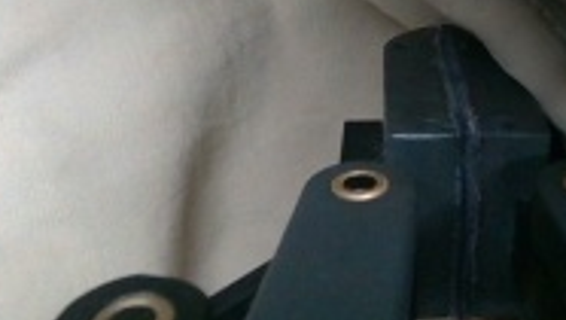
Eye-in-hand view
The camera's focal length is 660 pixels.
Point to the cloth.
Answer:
(31, 68)
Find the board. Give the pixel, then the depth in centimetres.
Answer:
I can't see the board here.
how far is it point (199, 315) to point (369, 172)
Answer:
Around 2.8 cm, point to point.
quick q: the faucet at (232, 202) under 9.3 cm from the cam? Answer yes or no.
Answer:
I don't see any faucet in this image.
